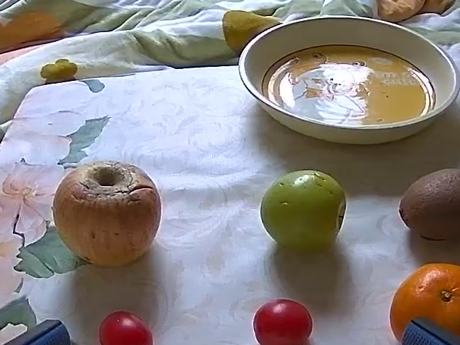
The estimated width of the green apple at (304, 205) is 52 mm.
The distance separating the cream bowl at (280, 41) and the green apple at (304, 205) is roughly 249 mm.
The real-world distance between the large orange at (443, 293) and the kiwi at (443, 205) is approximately 80 mm.
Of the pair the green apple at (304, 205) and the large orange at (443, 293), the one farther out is the green apple.
